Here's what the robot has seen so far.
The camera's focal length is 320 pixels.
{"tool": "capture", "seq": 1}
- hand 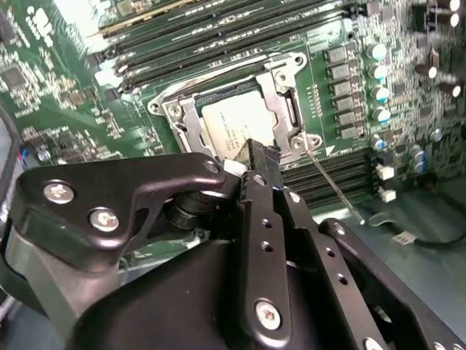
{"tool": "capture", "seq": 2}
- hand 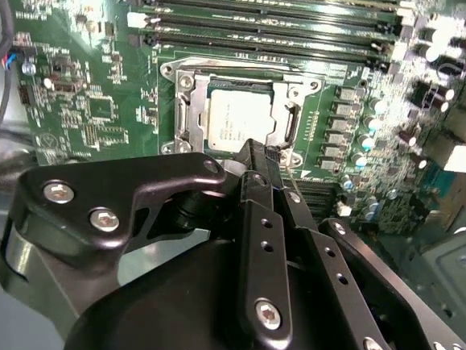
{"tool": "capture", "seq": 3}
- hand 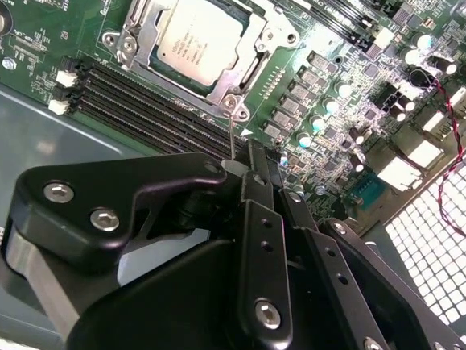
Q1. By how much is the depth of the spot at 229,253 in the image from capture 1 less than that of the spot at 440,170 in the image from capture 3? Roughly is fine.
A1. 11 cm

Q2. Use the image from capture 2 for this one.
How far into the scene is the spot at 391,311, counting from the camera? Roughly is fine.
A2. about 9 cm

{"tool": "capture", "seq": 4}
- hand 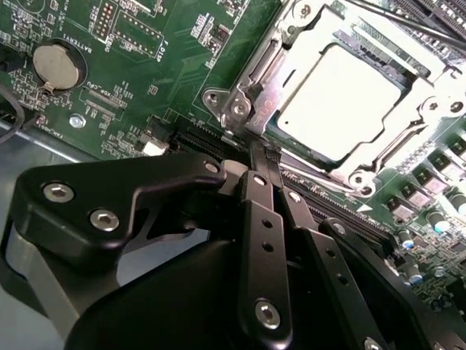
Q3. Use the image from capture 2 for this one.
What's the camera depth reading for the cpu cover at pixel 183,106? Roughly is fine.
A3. about 21 cm

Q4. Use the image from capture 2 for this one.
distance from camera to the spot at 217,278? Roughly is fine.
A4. about 8 cm

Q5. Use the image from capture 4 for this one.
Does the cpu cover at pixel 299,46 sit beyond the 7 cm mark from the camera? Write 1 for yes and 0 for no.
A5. 1

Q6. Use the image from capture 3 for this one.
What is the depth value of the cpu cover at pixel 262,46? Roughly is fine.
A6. about 19 cm

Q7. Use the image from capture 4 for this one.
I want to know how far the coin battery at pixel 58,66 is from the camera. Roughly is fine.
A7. about 14 cm

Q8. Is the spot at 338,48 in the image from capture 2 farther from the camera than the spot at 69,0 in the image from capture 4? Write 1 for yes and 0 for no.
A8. 1

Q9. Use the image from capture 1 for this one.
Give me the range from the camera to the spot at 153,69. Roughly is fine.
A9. about 19 cm

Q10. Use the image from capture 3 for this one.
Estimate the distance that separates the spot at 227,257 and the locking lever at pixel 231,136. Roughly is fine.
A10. about 14 cm

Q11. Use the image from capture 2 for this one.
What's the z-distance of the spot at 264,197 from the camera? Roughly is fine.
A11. about 11 cm

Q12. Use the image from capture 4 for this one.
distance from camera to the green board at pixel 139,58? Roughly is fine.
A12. about 14 cm

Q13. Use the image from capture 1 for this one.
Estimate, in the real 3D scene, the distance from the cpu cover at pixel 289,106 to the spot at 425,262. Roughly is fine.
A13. about 13 cm

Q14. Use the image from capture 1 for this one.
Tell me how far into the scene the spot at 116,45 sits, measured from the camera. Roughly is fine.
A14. about 18 cm

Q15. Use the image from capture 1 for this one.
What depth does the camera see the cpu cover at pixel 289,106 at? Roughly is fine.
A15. about 20 cm

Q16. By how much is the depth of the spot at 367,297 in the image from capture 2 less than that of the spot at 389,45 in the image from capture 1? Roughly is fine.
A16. 9 cm

